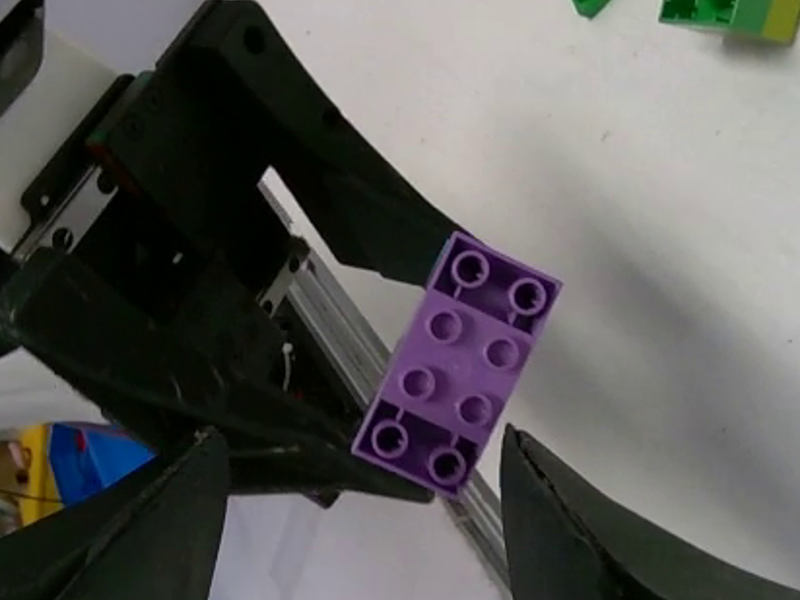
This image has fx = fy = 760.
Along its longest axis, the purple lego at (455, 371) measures 2.5 inches.
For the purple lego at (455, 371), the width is 1.2 inches.
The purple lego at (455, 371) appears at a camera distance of 7.7 inches.
